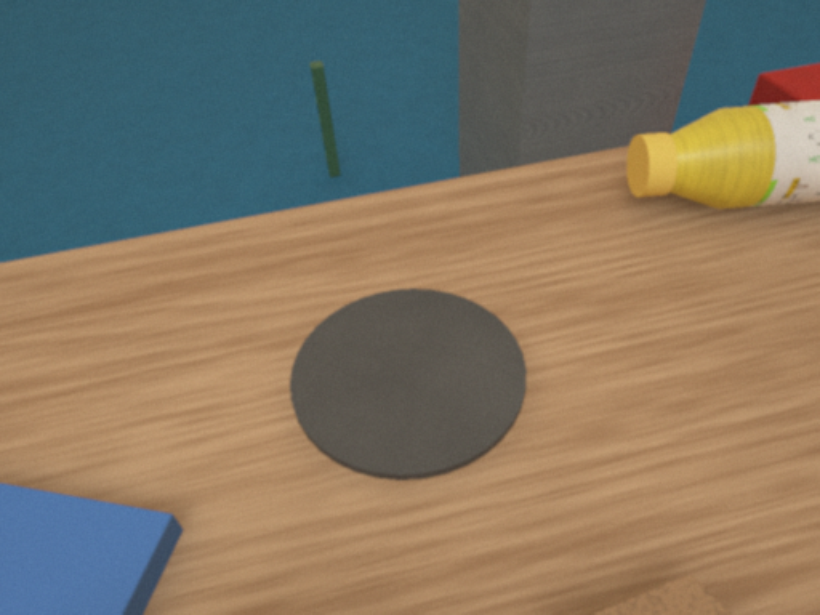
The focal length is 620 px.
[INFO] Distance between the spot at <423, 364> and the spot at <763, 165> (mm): 182
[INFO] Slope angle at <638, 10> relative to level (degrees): 90
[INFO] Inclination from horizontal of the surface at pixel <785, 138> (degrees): 39
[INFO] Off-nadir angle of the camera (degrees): 45
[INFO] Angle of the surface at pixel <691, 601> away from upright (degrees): 63
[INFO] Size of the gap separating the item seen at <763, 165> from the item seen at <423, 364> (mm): 102
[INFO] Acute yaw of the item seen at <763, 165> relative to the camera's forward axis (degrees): 90
